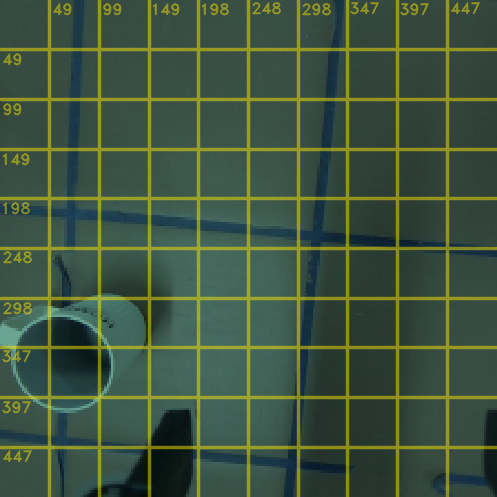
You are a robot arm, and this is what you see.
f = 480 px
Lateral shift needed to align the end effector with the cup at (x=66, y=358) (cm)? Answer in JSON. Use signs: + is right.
{"right_cm": -23.3}
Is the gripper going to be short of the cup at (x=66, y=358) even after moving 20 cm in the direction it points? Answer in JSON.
{"value": true}
